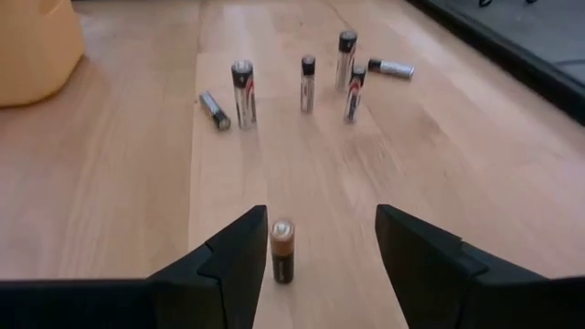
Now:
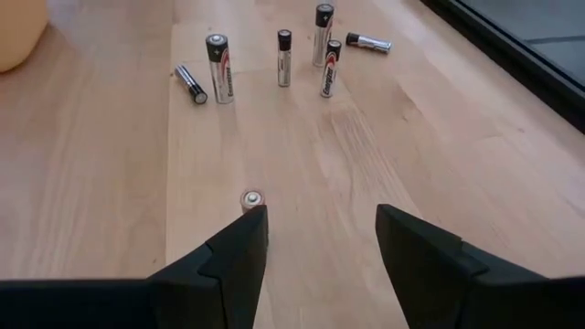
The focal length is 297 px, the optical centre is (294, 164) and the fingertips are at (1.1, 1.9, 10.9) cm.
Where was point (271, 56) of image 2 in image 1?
[295, 82]
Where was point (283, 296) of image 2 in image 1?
out of view
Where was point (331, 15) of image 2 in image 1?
[354, 43]
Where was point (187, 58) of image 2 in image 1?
[212, 85]
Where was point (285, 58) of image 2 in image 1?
[309, 84]
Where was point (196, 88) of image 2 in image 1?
[219, 114]
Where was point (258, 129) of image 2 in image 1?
[281, 155]
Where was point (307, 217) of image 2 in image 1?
[333, 246]
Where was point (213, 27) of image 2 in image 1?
[236, 55]
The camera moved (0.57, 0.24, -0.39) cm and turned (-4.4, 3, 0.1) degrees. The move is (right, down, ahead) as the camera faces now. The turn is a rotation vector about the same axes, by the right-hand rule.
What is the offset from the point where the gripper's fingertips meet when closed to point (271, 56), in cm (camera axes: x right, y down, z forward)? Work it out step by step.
In image 1: (295, 82)
Lens distortion: small
With the camera's turn undone = (295, 82) rotated by (4.4, -3, -0.1) degrees = (279, 57)
Disparity in x = 279 - 271 = 8 px, too small to triangulate
Estimated depth: about 27.0 cm
Right of the camera = (x - centre x) * depth / focal length = (271 - 294) * 27.0 / 297 = -2.1 cm
Down from the camera = (y - centre y) * depth / focal length = (56 - 164) * 27.0 / 297 = -9.8 cm
Offset = (right, down, depth) - fingertips = (-2.1, -9.8, 27.0) - (1.1, 1.9, 10.9) = (-3.2, -11.7, 16.1) cm
If I closed now, would that point be between the fingertips? no
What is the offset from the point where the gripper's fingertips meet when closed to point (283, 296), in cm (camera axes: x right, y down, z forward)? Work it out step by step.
In image 1: out of view, so can't triangulate
Estimated depth: about 13.6 cm
Right of the camera = (x - centre x) * depth / focal length = (283 - 294) * 13.6 / 297 = -0.5 cm
Down from the camera = (y - centre y) * depth / focal length = (296 - 164) * 13.6 / 297 = 6.0 cm
Offset = (right, down, depth) - fingertips = (-0.5, 6.0, 13.6) - (1.1, 1.9, 10.9) = (-1.6, 4.1, 2.7) cm
If I closed now, would that point be between the fingertips? no
